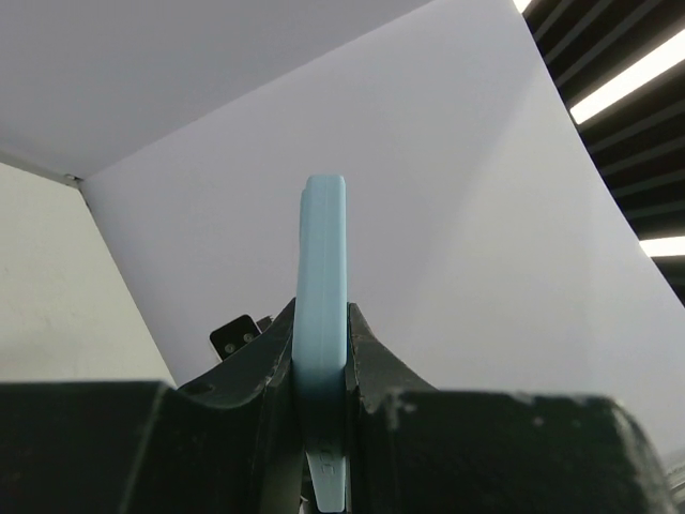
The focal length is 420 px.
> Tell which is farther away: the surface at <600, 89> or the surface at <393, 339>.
Seen from the camera, of the surface at <600, 89> and the surface at <393, 339> the further one is the surface at <600, 89>.
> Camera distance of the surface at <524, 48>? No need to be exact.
In this image, the depth of the surface at <524, 48> is roughly 86 cm.
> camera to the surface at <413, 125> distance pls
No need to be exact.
Measured from the camera, the surface at <413, 125> is 84 cm away.
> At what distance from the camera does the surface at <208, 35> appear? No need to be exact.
The surface at <208, 35> lies at roughly 61 cm from the camera.
